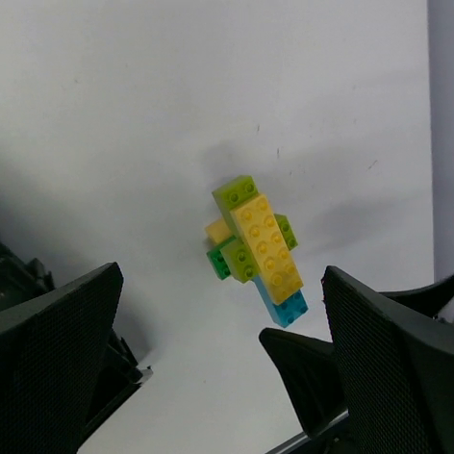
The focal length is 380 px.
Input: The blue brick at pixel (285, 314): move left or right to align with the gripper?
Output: Left.
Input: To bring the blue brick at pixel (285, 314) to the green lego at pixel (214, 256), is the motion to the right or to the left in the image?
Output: Left.
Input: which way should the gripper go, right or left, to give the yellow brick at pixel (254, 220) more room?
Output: Left.
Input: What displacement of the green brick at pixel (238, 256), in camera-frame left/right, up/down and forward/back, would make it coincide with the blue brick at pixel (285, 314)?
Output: 42 millimeters to the right / 54 millimeters down / 24 millimeters forward.
